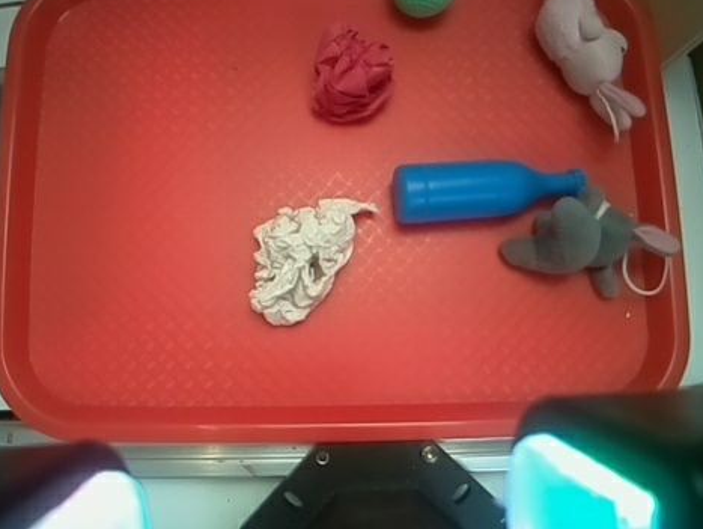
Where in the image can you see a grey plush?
(577, 243)
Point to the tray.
(149, 365)
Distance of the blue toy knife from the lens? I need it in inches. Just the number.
no blue toy knife in this image
